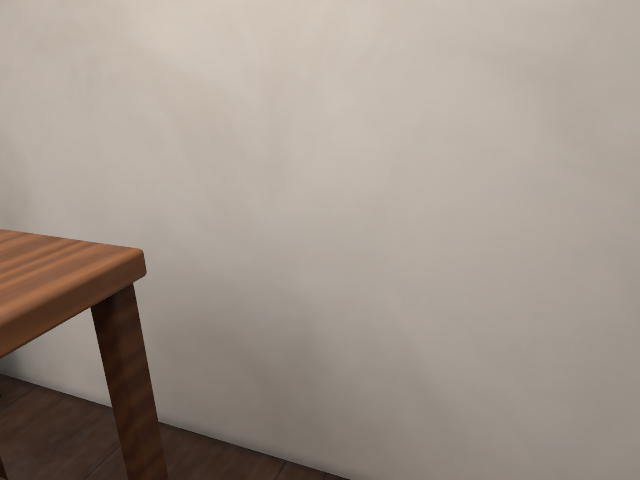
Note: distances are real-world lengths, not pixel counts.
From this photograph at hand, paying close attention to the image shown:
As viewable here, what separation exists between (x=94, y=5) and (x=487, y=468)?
136.4 centimetres

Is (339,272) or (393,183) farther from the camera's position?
(339,272)

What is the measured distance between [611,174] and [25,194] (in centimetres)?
144.4

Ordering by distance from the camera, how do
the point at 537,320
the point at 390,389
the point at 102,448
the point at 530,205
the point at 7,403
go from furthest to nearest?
1. the point at 7,403
2. the point at 102,448
3. the point at 390,389
4. the point at 537,320
5. the point at 530,205

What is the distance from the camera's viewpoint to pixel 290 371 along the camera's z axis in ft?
3.991

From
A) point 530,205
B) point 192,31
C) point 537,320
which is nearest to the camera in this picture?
point 530,205

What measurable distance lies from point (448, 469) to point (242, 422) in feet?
1.845

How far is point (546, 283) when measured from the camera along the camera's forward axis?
0.902 m

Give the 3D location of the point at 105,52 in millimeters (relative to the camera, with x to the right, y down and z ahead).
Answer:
(-493, -431, 1106)

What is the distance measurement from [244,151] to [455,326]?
585 mm

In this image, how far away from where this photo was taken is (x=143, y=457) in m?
0.783

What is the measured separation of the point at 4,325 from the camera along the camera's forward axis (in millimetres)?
521

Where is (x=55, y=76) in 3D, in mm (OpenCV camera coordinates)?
(-651, -403, 1187)

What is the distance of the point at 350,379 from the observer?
3.782 feet

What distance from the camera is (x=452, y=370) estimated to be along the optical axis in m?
1.039

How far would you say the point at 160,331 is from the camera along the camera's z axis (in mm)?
1351

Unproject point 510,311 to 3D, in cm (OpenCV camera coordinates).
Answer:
(37.4, 14.0, 94.6)

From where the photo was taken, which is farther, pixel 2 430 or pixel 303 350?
pixel 2 430

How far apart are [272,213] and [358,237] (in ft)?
0.672

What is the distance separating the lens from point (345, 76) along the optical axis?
91.6 cm

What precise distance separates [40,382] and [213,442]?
719mm

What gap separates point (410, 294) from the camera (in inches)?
40.03

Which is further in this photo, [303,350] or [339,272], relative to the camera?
[303,350]
